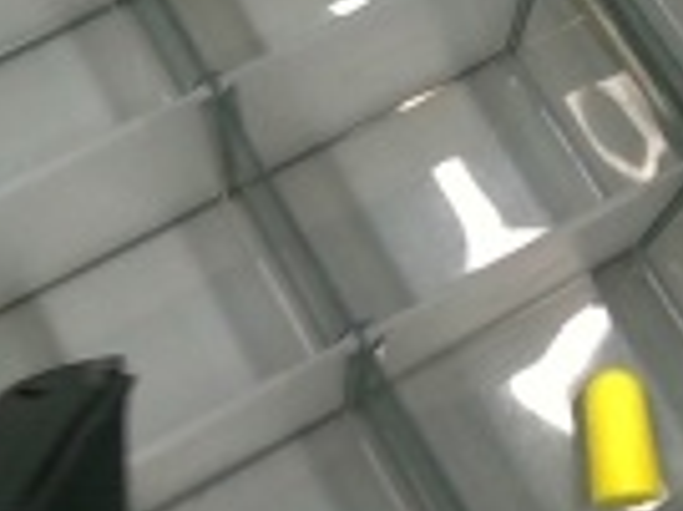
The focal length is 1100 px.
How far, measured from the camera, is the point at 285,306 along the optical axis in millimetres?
210

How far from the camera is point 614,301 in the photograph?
0.695ft

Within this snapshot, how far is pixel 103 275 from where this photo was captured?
212 mm

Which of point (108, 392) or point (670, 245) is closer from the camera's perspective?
point (108, 392)

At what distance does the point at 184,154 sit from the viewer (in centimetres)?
19.4

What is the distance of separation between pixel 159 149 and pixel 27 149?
0.154ft

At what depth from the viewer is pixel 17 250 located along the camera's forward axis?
0.632 ft

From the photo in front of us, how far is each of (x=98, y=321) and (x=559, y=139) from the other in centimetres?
9.7

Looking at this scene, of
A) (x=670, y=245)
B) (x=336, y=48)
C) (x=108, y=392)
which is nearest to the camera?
(x=108, y=392)

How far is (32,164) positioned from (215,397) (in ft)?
0.198

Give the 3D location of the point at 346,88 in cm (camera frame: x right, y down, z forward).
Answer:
(0.1, -3.0, 20.5)

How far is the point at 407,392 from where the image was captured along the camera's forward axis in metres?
0.205

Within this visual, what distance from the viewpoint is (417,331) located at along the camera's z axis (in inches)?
7.11

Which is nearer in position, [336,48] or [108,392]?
[108,392]

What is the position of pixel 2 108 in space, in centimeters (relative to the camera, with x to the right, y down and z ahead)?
(-6.8, -2.9, 22.4)

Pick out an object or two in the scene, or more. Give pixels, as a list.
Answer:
- box [275, 179]

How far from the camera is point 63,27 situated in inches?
9.04

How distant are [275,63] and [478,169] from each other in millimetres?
54
